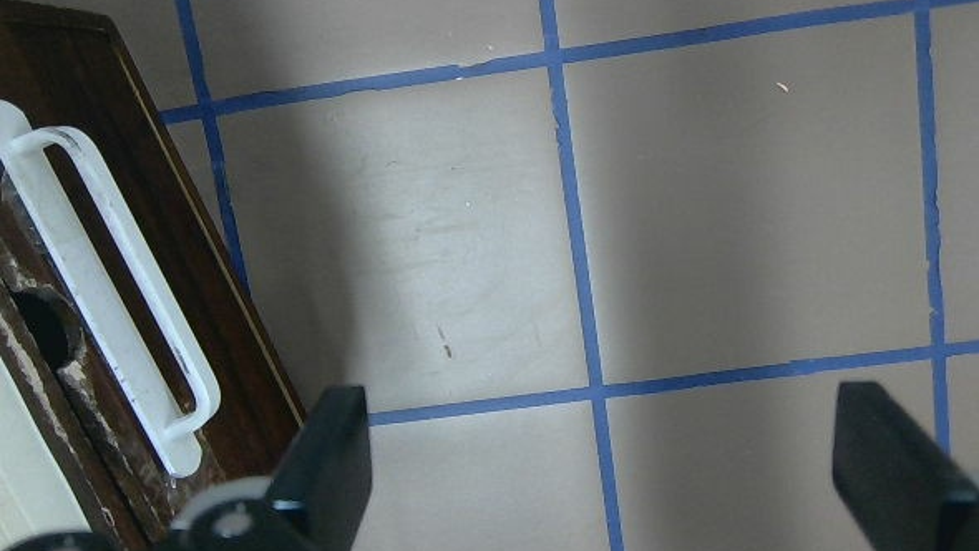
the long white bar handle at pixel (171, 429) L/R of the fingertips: Left
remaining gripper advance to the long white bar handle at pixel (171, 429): 20 cm
